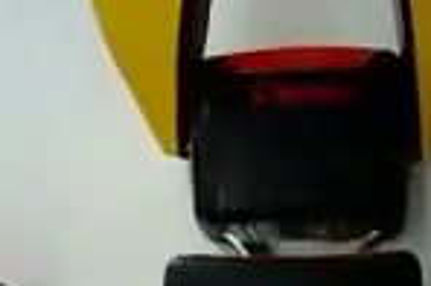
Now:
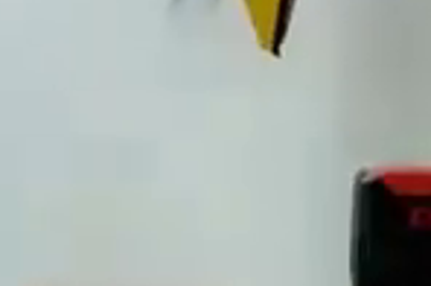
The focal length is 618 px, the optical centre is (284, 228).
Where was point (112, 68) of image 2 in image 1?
out of view
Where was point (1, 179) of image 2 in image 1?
out of view
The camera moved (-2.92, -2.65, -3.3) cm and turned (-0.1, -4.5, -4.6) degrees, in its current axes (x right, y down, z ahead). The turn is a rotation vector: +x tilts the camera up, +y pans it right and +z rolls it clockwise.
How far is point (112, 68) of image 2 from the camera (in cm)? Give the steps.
Match in image 1: out of view, so can't triangulate
Depth by eye ≈ 23.8 cm
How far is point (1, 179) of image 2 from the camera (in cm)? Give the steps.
Match in image 1: out of view, so can't triangulate
Depth by eye ≈ 22.7 cm
